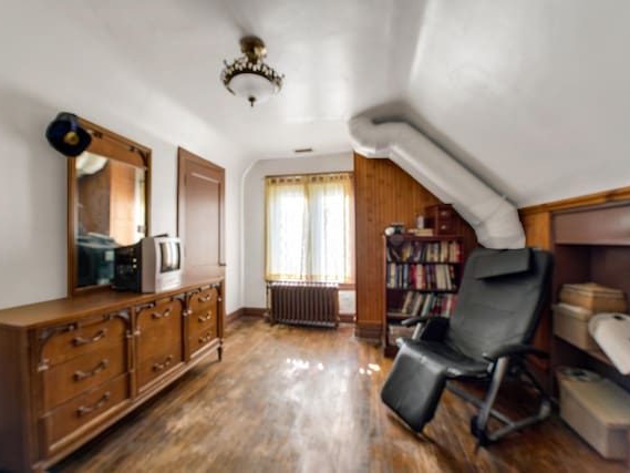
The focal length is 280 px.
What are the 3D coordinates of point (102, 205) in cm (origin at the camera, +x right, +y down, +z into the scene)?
(-167, -24, 215)

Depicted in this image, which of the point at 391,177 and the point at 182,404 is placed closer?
the point at 182,404

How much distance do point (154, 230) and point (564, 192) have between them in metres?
3.44

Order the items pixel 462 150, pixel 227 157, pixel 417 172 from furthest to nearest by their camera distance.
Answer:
pixel 227 157 > pixel 417 172 > pixel 462 150

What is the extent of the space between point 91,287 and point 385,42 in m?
2.72

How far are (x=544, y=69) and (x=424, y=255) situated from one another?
81.5 inches

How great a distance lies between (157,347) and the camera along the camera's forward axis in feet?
6.73

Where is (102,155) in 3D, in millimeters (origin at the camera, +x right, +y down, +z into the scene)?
(-1662, -631, 2142)

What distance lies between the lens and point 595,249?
2282mm

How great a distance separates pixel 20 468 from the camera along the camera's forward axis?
1.29m

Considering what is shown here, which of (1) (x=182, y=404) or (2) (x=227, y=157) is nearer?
(1) (x=182, y=404)

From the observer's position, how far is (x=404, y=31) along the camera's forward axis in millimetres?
1768

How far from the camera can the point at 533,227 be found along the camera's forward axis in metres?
2.60

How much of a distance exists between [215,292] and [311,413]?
1418 mm

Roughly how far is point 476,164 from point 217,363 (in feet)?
10.4

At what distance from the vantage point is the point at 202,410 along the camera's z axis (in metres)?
2.05

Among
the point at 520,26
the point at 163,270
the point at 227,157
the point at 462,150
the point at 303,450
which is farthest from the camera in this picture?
the point at 227,157

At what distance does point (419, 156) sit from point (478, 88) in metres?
0.99

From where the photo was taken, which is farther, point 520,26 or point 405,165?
point 405,165

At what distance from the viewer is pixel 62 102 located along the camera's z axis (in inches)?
72.9

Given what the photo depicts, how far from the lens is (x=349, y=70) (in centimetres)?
220

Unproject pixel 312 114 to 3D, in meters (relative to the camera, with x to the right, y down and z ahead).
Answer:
(-0.03, -1.28, 2.98)

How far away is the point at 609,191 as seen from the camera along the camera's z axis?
175 centimetres
